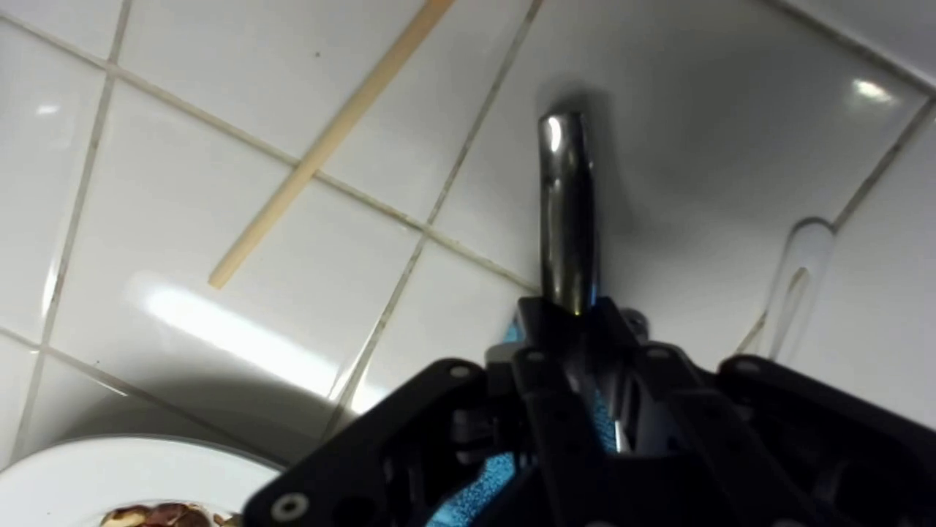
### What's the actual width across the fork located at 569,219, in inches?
0.6 inches.

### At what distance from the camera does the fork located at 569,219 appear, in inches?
6.2 inches.

